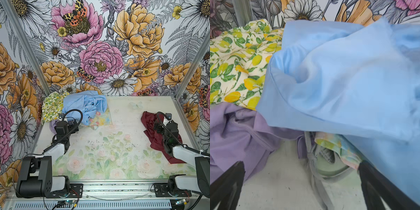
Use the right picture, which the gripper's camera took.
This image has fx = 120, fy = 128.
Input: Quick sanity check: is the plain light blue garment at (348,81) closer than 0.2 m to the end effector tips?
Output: yes
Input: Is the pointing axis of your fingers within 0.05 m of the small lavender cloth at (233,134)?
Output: no
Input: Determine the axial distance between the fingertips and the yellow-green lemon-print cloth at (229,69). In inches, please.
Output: 5.5 in
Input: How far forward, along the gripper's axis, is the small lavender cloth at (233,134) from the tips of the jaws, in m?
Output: 0.073 m
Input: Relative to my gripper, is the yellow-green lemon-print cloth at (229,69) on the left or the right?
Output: left
